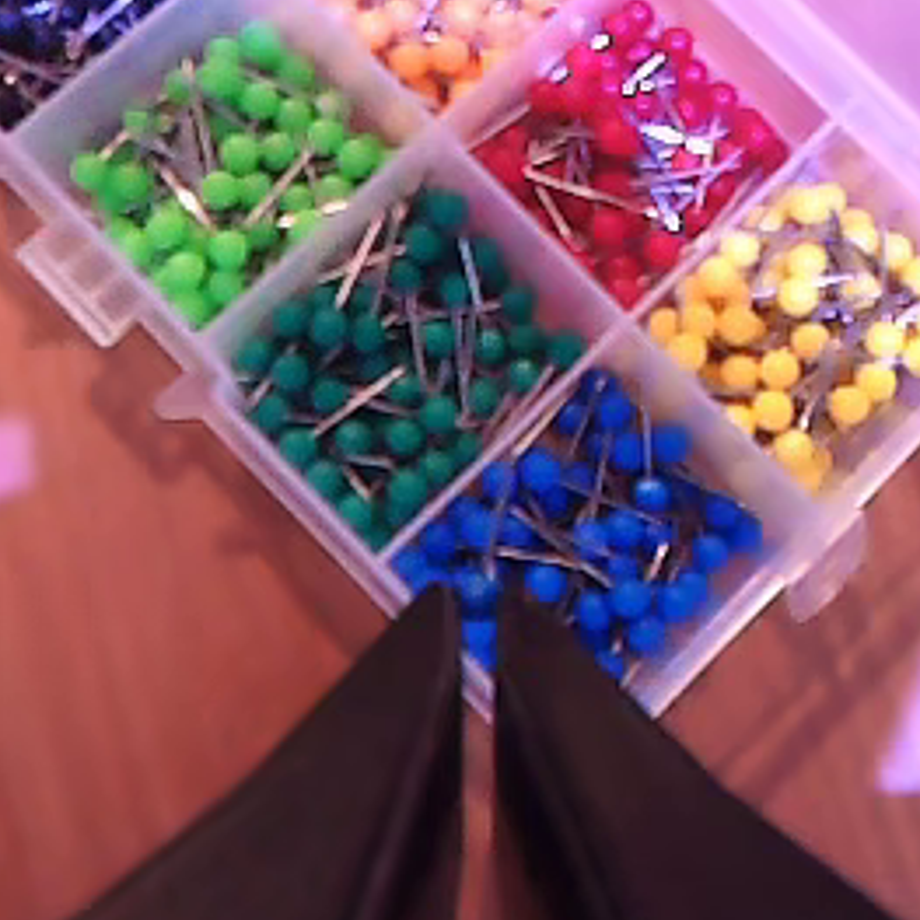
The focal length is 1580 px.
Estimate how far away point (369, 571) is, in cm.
14.3
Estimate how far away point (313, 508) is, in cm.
14.3
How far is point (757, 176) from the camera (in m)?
0.16
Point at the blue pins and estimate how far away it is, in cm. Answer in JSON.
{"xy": [585, 522], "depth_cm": 14.8}
